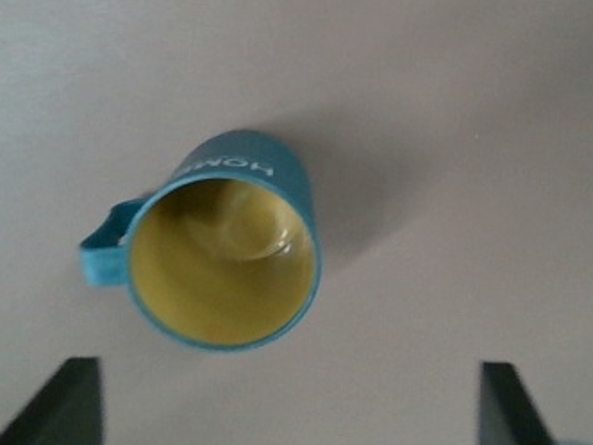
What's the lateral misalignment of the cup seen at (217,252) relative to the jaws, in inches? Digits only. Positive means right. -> -2.2
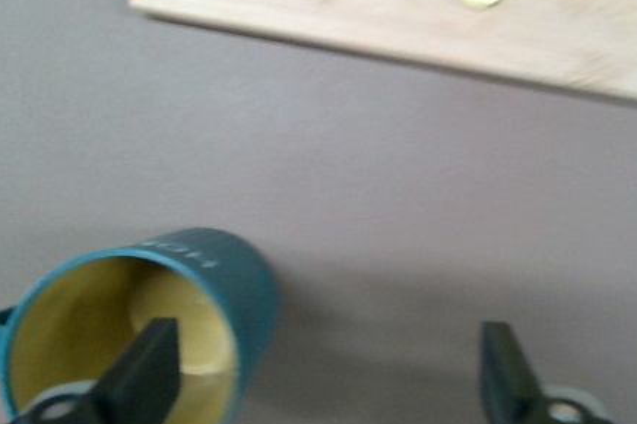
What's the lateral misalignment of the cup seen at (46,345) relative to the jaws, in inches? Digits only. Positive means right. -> -4.7
